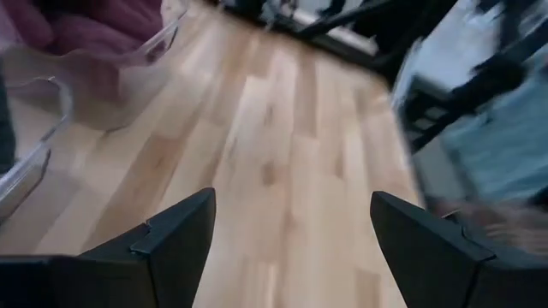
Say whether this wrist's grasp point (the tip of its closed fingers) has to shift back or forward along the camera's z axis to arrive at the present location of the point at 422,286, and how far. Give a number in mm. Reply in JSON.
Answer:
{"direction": "back", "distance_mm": 32}

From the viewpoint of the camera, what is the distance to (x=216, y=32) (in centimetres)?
53.0

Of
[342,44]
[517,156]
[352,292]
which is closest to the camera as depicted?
[352,292]

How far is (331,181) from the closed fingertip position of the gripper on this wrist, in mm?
297

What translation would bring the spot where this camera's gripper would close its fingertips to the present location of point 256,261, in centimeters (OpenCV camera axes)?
(-3.0, 8.9, 17.4)

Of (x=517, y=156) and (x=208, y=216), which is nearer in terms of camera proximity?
(x=208, y=216)

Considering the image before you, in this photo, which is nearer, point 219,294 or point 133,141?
point 219,294

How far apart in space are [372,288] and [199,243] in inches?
11.41

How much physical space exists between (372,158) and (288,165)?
16.6 cm

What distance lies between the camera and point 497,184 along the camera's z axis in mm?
1770

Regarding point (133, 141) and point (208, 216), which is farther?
point (133, 141)

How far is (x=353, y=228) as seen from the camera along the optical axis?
1.171 feet

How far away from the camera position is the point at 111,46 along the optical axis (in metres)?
0.283

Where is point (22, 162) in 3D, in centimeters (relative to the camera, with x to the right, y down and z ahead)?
(-14.2, 0.4, 15.4)

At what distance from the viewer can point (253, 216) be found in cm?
31.4

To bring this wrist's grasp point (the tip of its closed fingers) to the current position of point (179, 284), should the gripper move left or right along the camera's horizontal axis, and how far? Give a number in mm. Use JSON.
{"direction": "left", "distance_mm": 36}

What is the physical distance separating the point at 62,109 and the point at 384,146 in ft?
1.577

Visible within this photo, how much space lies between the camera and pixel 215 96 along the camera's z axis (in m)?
0.417

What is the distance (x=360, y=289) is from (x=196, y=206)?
28.3cm

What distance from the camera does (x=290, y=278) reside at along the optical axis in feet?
0.935

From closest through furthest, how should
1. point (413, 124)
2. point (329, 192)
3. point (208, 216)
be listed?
point (208, 216) < point (329, 192) < point (413, 124)

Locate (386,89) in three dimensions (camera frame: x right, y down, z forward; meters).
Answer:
(0.267, -0.161, 0.666)

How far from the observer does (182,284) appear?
0.250ft

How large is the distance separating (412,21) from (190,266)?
2.257ft

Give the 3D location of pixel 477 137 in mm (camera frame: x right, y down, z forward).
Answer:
(1496, -141, 2039)

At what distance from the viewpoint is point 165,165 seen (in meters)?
0.312

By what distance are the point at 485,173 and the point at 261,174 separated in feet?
6.877
